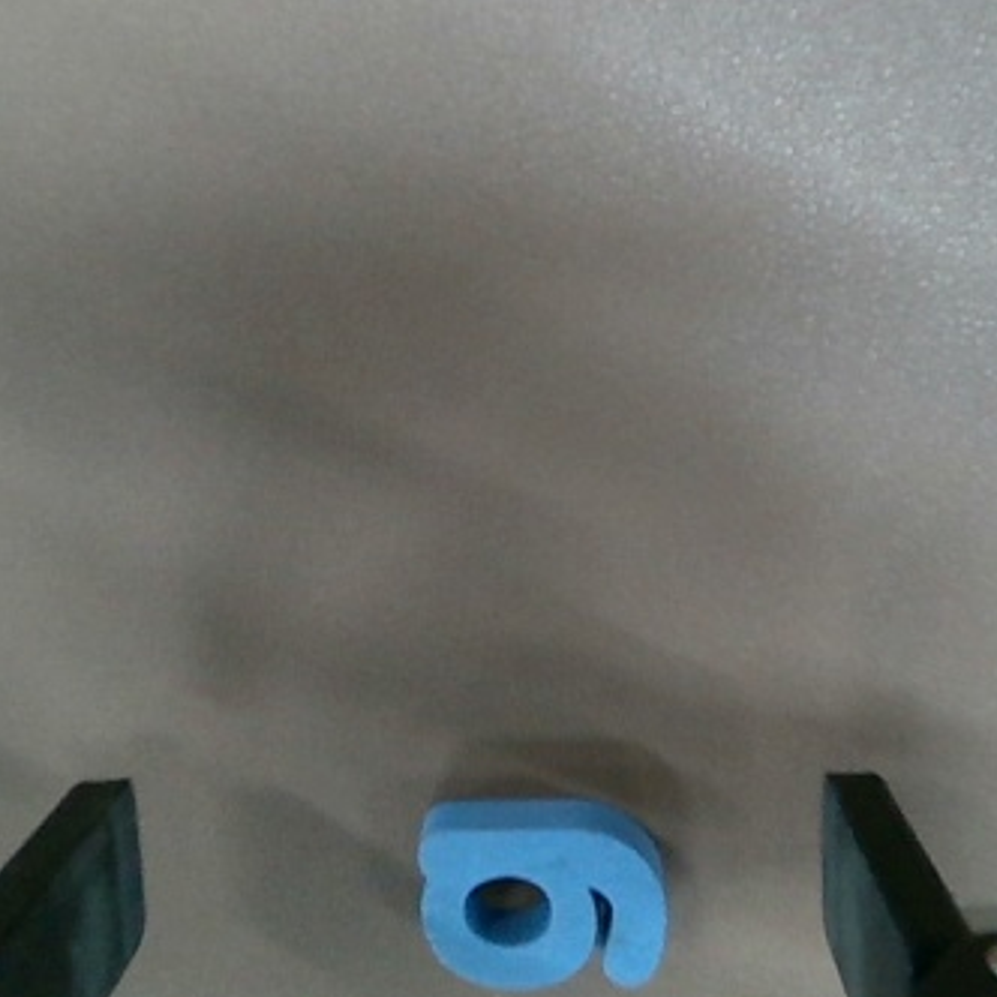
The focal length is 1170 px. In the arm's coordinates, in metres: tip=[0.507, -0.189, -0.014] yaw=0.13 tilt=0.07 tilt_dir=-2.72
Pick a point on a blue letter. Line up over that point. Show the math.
Blue letter: pixel (539, 899)
Where the gripper would land: (483, 797)
Offset right in the image ≈ 0.007 m
Offset up in the image ≈ -0.013 m
Image right, in the arm's axes = (cos(yaw), sin(yaw)) = (cos(0.13), sin(0.13)) = (0.992, 0.130)
Image up, in the arm's axes = (-sin(yaw), cos(yaw)) = (-0.130, 0.992)
Move = offset right * image right + offset up * image up = 0.007 * (0.992, 0.130) + (-0.013) * (-0.130, 0.992) = (0.009, -0.012) m
Goal = tip + move = (0.507, -0.189) + (0.009, -0.012) = (0.516, -0.201) m
Distance to move = sqrt(0.009^2 + (-0.012)^2) = 0.015 m
Lined up before moving (within 0.02 m)? 0.015 < 0.02, so yes
